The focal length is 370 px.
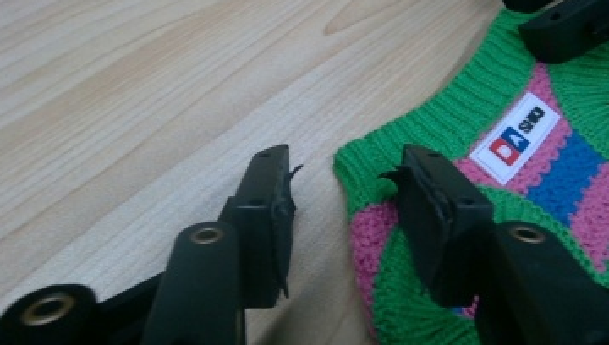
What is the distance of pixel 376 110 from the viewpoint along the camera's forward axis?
0.429 ft

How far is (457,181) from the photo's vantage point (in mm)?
77

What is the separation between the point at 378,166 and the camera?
10.8cm

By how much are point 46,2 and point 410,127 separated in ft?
0.471

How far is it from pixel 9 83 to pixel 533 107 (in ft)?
0.587

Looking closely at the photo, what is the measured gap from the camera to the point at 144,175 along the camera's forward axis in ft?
0.373

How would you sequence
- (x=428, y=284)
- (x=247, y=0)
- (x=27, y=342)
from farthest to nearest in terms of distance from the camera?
1. (x=247, y=0)
2. (x=428, y=284)
3. (x=27, y=342)

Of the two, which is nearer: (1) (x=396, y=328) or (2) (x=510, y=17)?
(1) (x=396, y=328)

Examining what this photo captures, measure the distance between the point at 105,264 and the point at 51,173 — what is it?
35 mm

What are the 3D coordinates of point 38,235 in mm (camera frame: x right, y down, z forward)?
(-73, 18, 103)

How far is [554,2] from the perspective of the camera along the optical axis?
0.149m

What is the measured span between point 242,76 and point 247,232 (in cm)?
7.6

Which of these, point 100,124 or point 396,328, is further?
point 100,124

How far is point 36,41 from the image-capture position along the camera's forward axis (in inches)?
5.34

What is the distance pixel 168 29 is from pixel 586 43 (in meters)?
0.154

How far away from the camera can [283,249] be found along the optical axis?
8.4 cm

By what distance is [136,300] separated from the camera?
0.066 meters

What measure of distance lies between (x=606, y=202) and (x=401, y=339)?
0.084 m

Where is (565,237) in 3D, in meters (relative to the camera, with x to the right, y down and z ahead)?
(0.074, 0.018, 0.100)

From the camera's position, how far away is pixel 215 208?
11.0 cm

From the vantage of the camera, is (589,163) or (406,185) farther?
(589,163)

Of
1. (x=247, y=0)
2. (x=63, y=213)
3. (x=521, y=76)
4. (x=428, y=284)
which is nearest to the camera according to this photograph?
(x=428, y=284)

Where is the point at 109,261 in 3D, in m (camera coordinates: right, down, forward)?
(-0.053, 0.024, 0.101)
